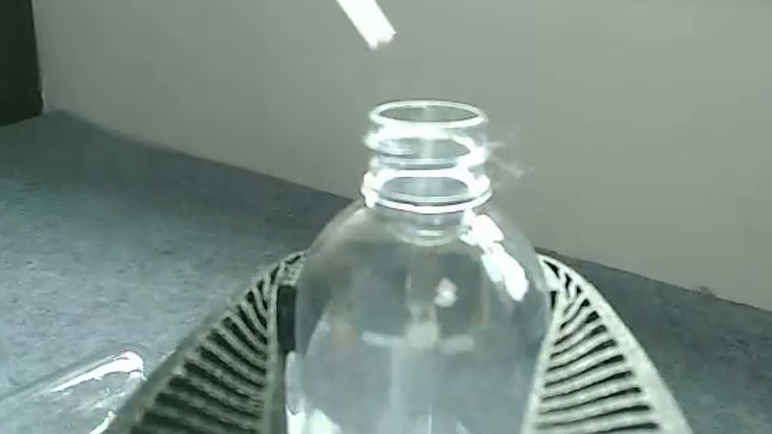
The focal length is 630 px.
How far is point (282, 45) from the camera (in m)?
0.57
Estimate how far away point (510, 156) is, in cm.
49.6
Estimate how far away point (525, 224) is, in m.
0.50
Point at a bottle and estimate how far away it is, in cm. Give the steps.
Pixel: (423, 301)
Edges: (298, 291), (546, 291)
Size in pixels = 546 - 298 = 248 px
Actual size: about 4.3 cm
Depth = focal length * actual size / size in pixels = 630 * 4.3 / 248 = 10.9 cm
